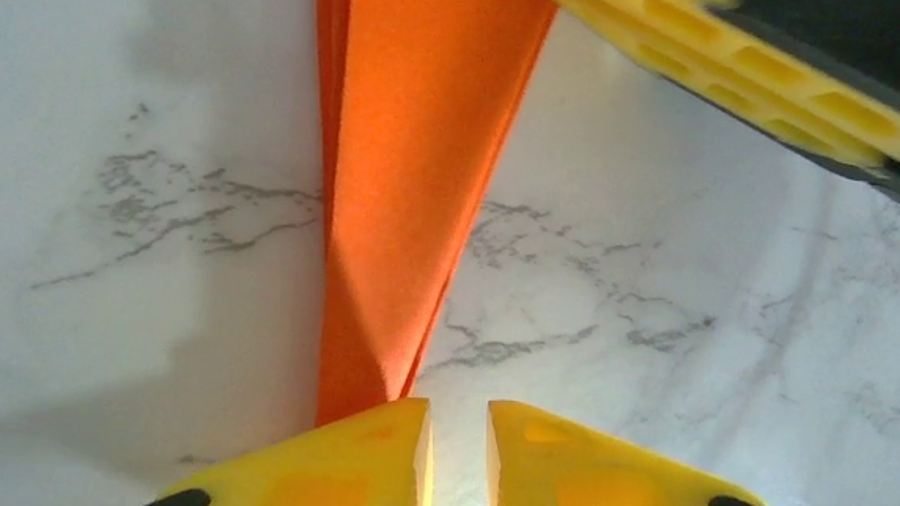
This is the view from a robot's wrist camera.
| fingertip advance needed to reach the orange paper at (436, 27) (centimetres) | 2.0 |
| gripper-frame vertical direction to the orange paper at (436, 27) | up |
